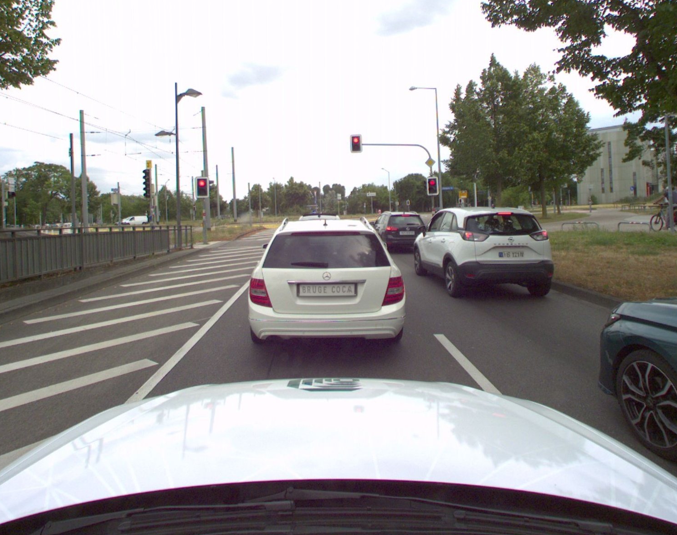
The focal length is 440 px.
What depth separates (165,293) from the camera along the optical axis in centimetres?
850

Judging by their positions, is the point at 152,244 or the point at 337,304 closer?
the point at 337,304

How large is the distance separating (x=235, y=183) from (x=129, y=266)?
1554 inches

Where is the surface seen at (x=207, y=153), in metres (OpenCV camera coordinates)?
(-9.02, -7.71, 29.07)

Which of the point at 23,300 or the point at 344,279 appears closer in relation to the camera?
the point at 344,279

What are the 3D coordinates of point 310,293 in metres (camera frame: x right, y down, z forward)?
(-0.30, 0.25, 4.59)

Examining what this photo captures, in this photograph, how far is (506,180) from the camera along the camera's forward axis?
33289mm

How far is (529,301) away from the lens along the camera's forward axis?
24.9 ft

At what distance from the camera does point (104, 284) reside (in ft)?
30.1

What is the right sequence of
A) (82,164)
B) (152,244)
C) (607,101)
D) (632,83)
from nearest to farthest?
1. (632,83)
2. (607,101)
3. (152,244)
4. (82,164)

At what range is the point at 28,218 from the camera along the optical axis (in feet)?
250

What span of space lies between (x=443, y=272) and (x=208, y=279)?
519cm

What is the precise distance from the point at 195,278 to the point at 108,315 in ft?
11.9

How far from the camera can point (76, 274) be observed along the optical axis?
29.6 ft

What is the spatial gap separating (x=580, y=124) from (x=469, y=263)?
37.1 metres

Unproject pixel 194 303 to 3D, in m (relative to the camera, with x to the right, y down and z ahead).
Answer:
(-2.44, 0.57, 7.44)

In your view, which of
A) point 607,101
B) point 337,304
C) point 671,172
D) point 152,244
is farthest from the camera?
point 671,172

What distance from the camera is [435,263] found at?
8874mm

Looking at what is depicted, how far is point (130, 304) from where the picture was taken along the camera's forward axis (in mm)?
7462

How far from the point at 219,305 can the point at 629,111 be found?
27.8ft

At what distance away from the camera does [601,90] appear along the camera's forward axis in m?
8.29

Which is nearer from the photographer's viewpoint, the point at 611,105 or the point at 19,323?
the point at 19,323

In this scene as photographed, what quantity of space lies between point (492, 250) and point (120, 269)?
8.72 m
